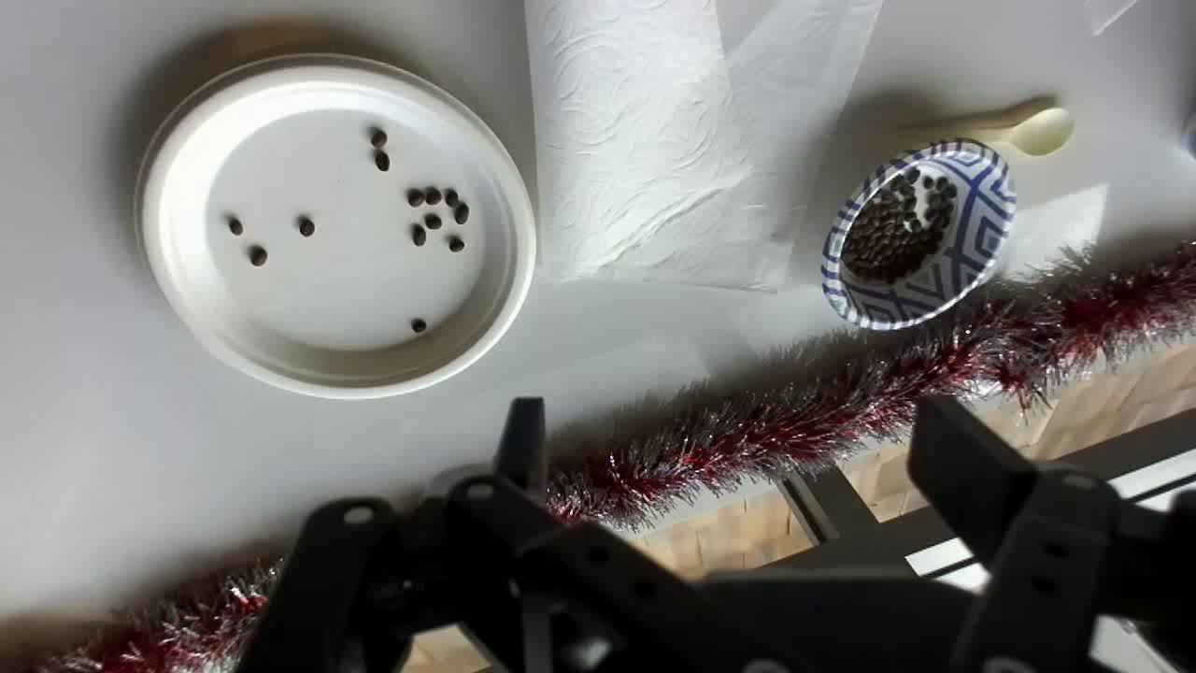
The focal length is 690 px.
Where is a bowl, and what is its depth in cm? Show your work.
Location: (986, 201)
Endpoints: (829, 304), (1007, 166)
Span in the image = sqrt((1007 - 829)^2 + (304 - 166)^2) = 225 px
True span: about 15.0 cm
Distance from the camera = focal length * true span / span in the image = 690 * 15.0 / 225 = 46.0 cm
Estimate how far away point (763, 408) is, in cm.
58.5
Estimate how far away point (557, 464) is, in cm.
58.3
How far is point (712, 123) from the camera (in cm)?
43.6
